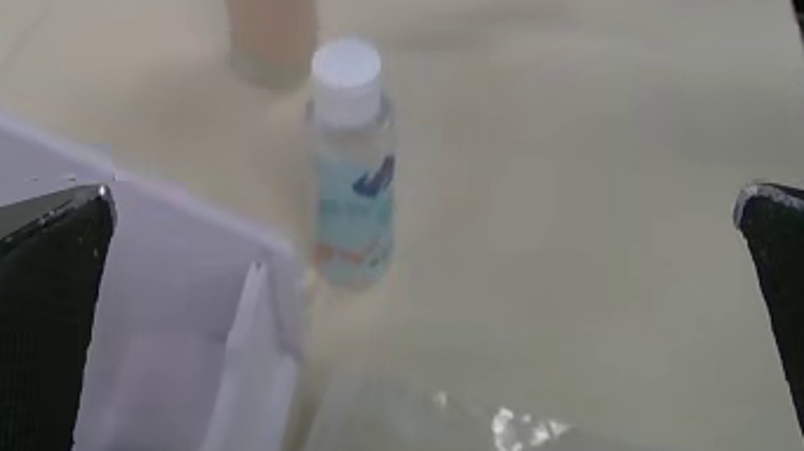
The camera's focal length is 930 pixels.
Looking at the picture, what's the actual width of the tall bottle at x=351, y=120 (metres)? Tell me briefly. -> To grasp the tall bottle at x=351, y=120, the gripper must open about 0.027 metres.
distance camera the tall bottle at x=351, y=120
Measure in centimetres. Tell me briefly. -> The distance between the lens and the tall bottle at x=351, y=120 is 30.2 centimetres.
